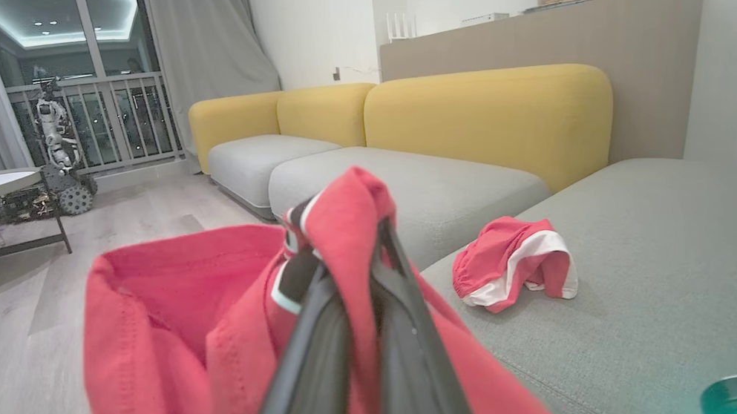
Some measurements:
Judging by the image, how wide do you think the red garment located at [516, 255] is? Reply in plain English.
About 4.7in, judging by the image.

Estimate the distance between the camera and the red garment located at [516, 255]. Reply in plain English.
Roughly 20.9in.

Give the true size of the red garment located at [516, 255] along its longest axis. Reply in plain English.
Maybe 6.6in.

